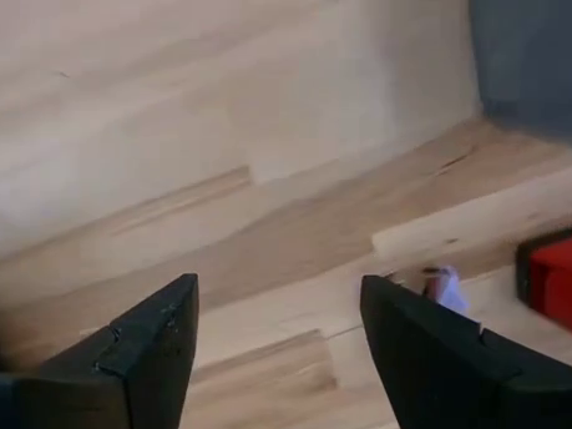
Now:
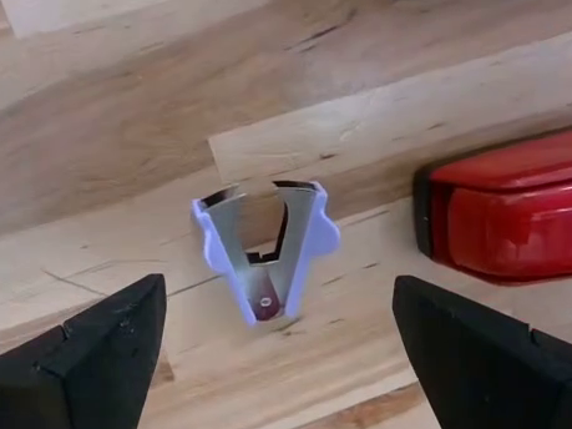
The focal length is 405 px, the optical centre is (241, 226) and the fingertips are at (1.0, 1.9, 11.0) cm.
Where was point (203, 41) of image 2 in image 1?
[373, 175]
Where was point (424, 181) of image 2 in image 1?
[525, 256]
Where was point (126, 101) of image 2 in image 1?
[319, 217]
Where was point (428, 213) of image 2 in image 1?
[527, 278]
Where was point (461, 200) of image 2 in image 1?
[555, 278]
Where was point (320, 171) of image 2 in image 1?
[447, 250]
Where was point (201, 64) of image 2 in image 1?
[369, 190]
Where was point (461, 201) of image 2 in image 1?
[555, 279]
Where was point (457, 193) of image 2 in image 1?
[553, 274]
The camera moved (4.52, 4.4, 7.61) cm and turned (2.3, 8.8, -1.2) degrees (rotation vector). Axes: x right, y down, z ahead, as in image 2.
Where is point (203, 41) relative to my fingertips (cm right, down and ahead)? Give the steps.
In image 1: (373, 175)
Lens distortion: small
Without the rotation = (373, 175) rotated by (-2.3, -8.8, 1.2) degrees = (307, 195)
Disparity in y = 195 − 41 = 154 px
Pixels from centre = 195 − 226 = -31 px
Depth = (focal length × move down − pixels from centre × move ahead) / disparity = (405 × 4.4 − (-31) × 7.61) / 154 = (1782 − (-235.91)) / 154 = 2017.91 / 154 = 13.1 cm
Right of the camera = (x − centre x) × depth / focal length = (203 − 241) × 13.1 / 405 = -1.2 cm
Down from the camera = (y − centre y) × depth / focal length = (41 − 226) × 13.1 / 405 = -6.0 cm
Offset = (right, down, depth) − fingertips = (-1.2, -6.0, 13.1) − (1.0, 1.9, 11.0) = (-2.2, -7.9, 2.1) cm
If I closed now, would that point be between the fingertips? no
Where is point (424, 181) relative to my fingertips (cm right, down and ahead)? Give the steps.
In image 1: (525, 256)
Lens distortion: small
Without the rotation = (525, 256) rotated by (-2.3, -8.8, 1.2) degrees = (441, 274)
Disparity in y = 274 − 181 = 93 px
Pixels from centre = 274 − 226 = 48 px
Depth = (focal length × move down − pixels from centre × move ahead) / disparity = (405 × 4.4 − 48 × 7.61) / 93 = (1782 − 365.28) / 93 = 1416.72 / 93 = 15.2 cm
Right of the camera = (x − centre x) × depth / focal length = (424 − 241) × 15.2 / 405 = 6.9 cm
Down from the camera = (y − centre y) × depth / focal length = (181 − 226) × 15.2 / 405 = -1.7 cm
Offset = (right, down, depth) − fingertips = (6.9, -1.7, 15.2) − (1.0, 1.9, 11.0) = (5.9, -3.6, 4.2) cm
If I closed now, would that point be between the fingertips? no
